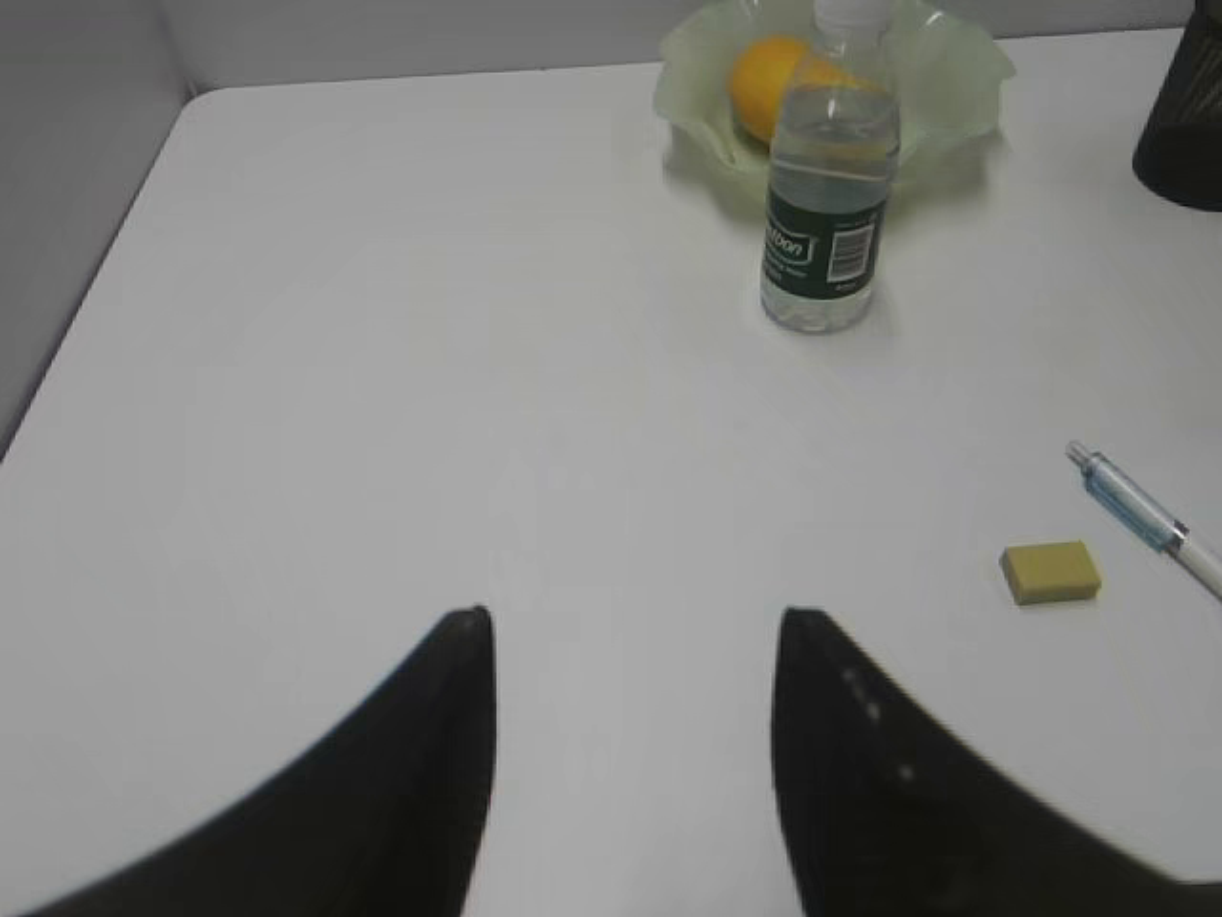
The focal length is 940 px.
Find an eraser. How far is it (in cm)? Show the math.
Position in the image: (1051, 570)
Opposite edges: (1048, 542), (1054, 603)
Size in the image = √((1054 − 1048)² + (603 − 542)²) = 61 px
True size ≈ 2.5 cm
Distance from the camera = focal length × true size / size in the image = 940 × 2.5 / 61 = 38.5 cm
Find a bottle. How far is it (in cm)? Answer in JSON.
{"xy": [825, 213], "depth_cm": 43.7}
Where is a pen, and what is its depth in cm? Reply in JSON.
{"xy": [1146, 522], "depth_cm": 40.0}
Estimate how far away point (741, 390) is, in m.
0.469
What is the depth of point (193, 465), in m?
0.456
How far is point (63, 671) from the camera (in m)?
0.386
